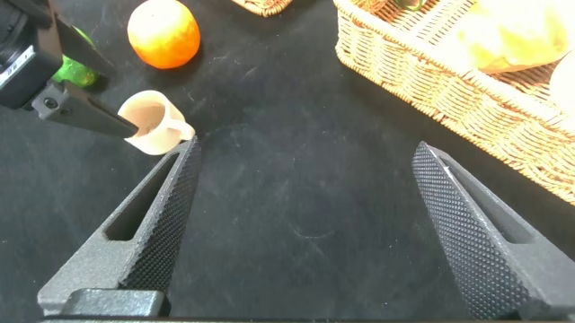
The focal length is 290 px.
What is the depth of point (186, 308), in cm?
23.9
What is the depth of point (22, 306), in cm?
26.8
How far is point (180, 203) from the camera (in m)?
0.106
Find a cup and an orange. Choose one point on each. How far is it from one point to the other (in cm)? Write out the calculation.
Cup: at (148, 110), depth ~ 28.6 cm
Orange: at (163, 25), depth ~ 29.6 cm
Offset in the image plane ~ 8.9 cm
Depth offset = 29.6 - 28.6 = 1.0 cm
Straight-line distance = sqrt(offset in the image plane**2 + depth offset**2) = sqrt(8.9**2 + 1.0**2) = 9.0 cm
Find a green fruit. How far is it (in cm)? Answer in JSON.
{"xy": [76, 73], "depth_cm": 32.0}
